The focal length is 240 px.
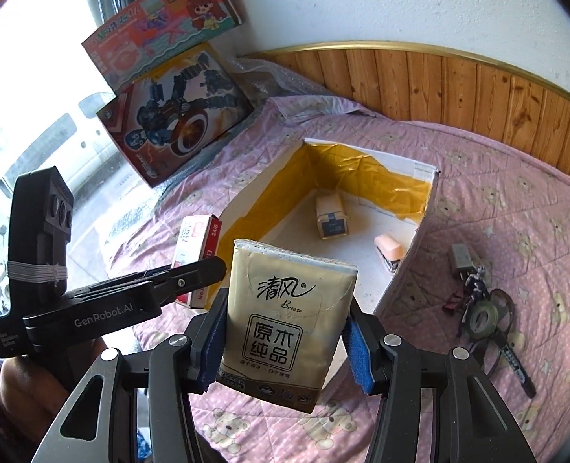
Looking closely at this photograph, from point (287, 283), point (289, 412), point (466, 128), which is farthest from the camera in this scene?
point (466, 128)

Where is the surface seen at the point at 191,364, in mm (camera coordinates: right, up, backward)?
(-32, -46, -70)

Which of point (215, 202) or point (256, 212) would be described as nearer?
point (256, 212)

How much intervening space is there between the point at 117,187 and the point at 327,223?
140.4 cm

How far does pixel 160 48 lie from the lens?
54.6 centimetres

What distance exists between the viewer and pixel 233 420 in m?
0.235

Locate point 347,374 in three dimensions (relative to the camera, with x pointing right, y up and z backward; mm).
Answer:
(76, -173, -249)

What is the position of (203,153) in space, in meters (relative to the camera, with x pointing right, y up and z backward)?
(-0.253, 0.244, -0.698)

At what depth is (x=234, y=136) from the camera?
702mm

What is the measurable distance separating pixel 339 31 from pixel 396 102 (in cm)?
26.3

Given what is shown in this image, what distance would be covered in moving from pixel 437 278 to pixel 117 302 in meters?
0.360

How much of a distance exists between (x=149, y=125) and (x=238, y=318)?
74.7cm

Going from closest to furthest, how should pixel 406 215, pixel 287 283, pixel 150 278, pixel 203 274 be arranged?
pixel 287 283 < pixel 150 278 < pixel 203 274 < pixel 406 215

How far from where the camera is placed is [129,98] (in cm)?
55.2

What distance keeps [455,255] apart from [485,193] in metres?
0.199

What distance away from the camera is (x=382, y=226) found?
0.378 m

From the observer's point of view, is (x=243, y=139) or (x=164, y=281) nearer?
(x=164, y=281)

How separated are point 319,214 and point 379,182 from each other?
109 millimetres

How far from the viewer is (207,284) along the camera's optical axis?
0.518 feet

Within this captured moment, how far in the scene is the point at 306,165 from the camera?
0.418 metres

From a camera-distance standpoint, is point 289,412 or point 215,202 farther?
point 215,202

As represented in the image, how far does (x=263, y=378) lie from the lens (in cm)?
9.4

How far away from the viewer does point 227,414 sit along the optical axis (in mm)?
242
